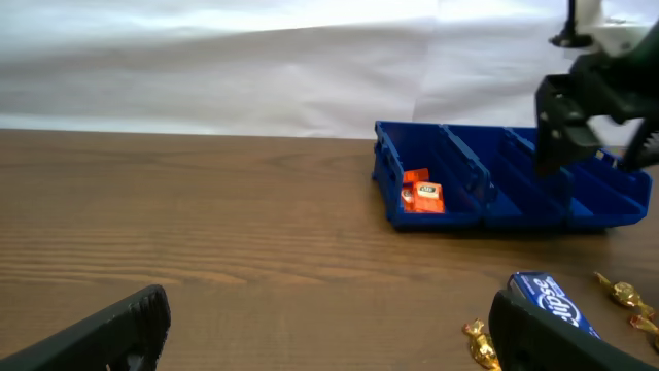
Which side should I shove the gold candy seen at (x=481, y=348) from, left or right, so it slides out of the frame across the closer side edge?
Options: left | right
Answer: left
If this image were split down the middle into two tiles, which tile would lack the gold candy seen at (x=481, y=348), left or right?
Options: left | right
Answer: left
